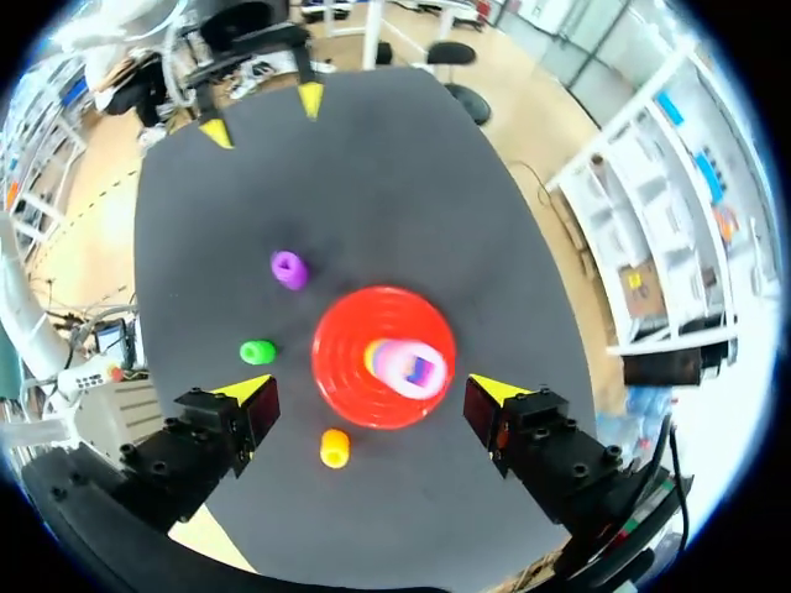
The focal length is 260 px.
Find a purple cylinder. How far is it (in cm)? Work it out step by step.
Location: (289, 268)
Opposite edges: (279, 282), (299, 258)
Size in the image = √((299 − 279)² + (282 − 258)²) = 31 px
True size ≈ 3.4 cm
Distance = focal length × true size / size in the image = 260 × 3.4 / 31 = 28.5 cm
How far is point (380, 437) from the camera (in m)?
0.29
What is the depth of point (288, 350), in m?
0.30
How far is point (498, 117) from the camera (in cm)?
138.7
